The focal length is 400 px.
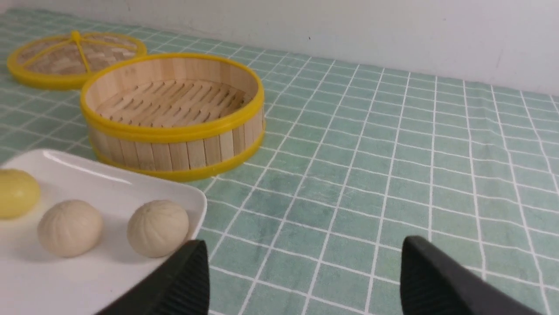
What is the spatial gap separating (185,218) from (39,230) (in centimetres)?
12.0

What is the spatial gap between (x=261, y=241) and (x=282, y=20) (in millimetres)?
540

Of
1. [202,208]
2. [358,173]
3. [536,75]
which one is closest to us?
[202,208]

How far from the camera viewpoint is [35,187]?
0.399m

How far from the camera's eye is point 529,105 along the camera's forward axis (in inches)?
25.77

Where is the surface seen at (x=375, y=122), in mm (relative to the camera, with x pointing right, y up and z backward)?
(130, 63, -589)

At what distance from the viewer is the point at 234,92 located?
569 mm

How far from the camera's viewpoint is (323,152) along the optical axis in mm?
515

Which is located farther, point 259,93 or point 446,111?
point 446,111

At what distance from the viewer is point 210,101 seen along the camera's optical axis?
1.829 feet

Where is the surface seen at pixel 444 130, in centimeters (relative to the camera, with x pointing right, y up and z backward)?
(22.7, 5.0, -57.6)

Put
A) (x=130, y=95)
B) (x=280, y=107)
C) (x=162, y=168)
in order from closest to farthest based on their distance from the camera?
(x=162, y=168) → (x=130, y=95) → (x=280, y=107)

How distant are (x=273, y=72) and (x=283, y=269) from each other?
0.454 metres

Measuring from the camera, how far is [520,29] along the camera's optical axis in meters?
0.658

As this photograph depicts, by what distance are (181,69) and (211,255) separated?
330 mm

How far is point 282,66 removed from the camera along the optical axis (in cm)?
75.3

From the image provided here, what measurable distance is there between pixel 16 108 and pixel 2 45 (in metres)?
0.309

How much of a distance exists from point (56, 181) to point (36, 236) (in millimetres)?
78

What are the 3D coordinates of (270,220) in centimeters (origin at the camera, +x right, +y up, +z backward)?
(-1.8, -5.8, -40.9)

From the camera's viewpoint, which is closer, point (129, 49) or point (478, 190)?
point (478, 190)

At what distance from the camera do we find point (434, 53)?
0.725m

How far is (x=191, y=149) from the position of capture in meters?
0.431
